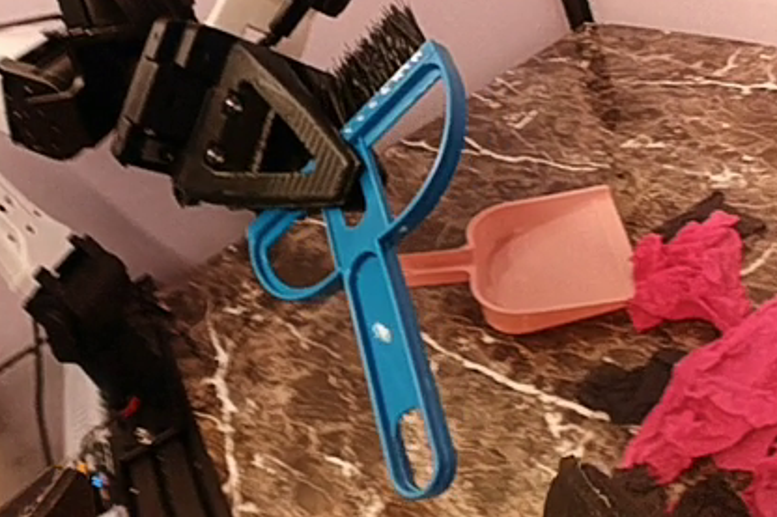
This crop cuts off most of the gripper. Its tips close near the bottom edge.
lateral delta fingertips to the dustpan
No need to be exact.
The side offset from the fingertips to the dustpan works out to 7 inches right.
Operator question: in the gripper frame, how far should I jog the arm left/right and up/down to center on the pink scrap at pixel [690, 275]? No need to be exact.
In the tool frame, pointing the fingers straight at the pink scrap at pixel [690, 275] calls for a shift of 10 inches right and 5 inches down.
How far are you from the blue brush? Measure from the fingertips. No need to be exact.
Straight-line range from the fingertips to the blue brush: 3 inches.
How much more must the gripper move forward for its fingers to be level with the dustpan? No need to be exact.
Measured along the approach axis, the fingertips are short of the dustpan by 13 inches.
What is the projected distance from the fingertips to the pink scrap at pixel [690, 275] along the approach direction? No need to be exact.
Counting only the direction the gripper points, the pink scrap at pixel [690, 275] is ahead of the jaw tips by 10 inches.
